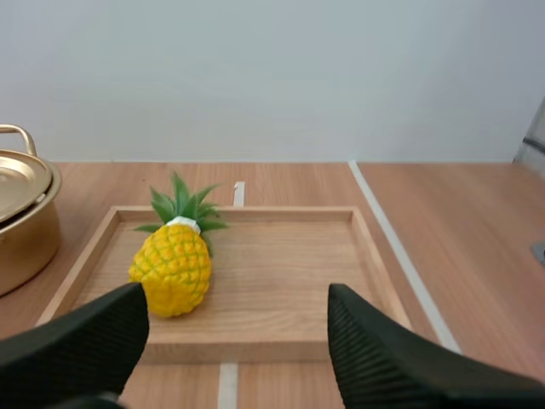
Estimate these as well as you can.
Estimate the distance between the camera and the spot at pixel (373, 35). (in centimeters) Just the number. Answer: 39.5
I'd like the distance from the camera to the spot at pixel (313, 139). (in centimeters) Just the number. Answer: 46.8
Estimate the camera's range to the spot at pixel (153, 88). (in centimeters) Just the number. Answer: 41.7
